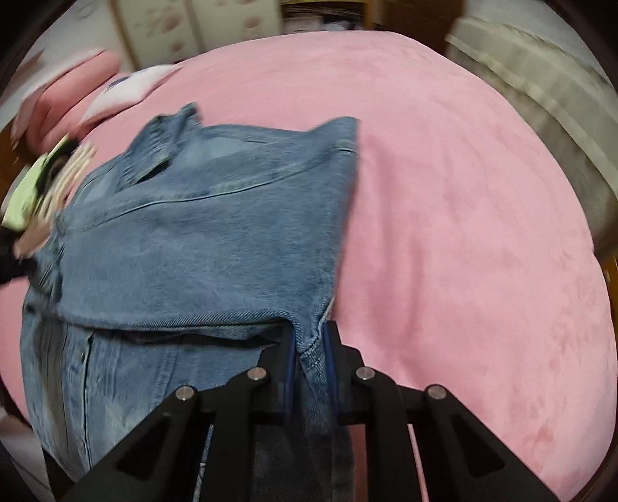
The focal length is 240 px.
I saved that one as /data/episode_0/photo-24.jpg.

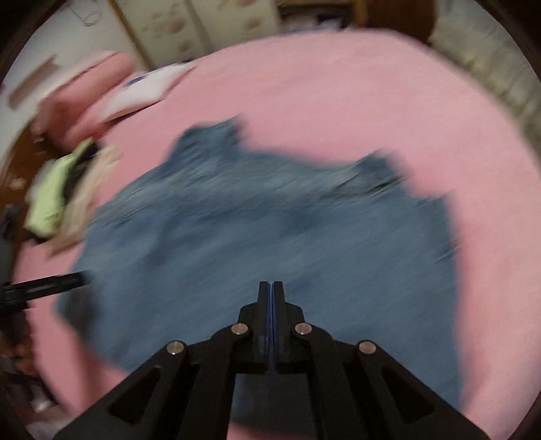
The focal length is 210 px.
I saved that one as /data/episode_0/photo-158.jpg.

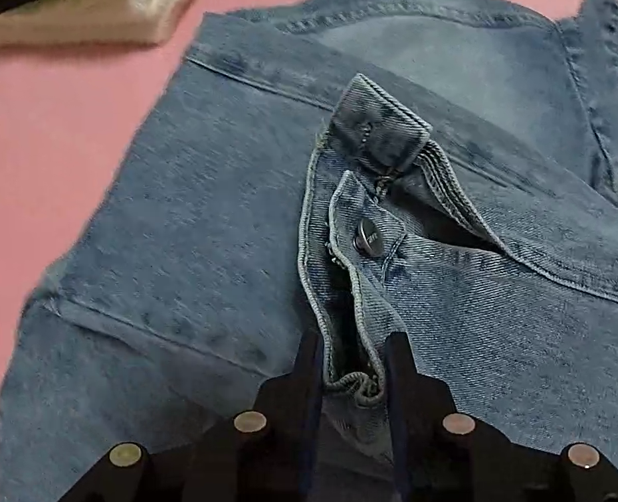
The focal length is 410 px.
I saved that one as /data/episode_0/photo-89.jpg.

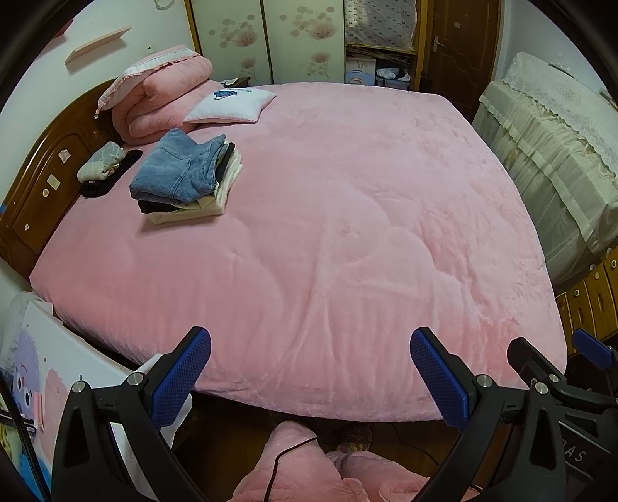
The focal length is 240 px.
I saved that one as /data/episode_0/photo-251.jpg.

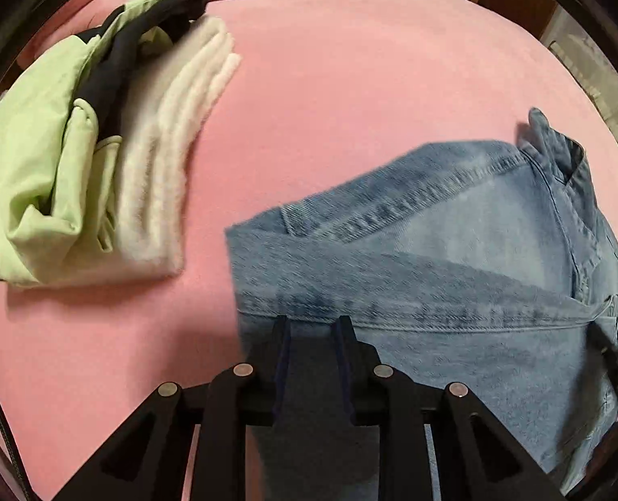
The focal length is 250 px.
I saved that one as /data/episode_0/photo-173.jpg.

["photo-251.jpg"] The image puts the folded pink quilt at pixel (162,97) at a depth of 784 mm.
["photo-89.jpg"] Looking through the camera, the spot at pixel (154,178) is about 153 mm away.
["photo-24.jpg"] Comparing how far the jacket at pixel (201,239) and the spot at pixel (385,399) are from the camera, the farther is the jacket at pixel (201,239).
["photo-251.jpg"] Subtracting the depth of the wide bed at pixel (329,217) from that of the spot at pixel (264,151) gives 199 mm.
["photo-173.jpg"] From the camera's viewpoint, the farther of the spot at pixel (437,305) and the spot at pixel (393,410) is the spot at pixel (437,305).
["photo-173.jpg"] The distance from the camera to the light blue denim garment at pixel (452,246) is 140 mm.
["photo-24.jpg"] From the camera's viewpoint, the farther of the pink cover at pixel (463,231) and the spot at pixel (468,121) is the spot at pixel (468,121).
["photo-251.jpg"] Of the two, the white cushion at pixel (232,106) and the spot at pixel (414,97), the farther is the spot at pixel (414,97).
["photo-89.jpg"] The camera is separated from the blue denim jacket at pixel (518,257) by 128 mm.
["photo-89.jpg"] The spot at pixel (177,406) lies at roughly 127 mm from the camera.
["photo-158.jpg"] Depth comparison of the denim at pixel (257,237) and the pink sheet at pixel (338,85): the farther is the pink sheet.
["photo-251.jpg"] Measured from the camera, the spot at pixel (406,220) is 530 mm away.
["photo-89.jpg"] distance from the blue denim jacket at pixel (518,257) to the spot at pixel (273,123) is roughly 106 mm
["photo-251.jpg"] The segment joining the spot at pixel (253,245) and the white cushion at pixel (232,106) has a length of 800 mm.
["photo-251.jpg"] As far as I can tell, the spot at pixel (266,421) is 761 mm from the camera.
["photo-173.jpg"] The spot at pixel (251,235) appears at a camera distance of 130 mm.
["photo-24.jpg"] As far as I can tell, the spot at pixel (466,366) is 124 mm from the camera.
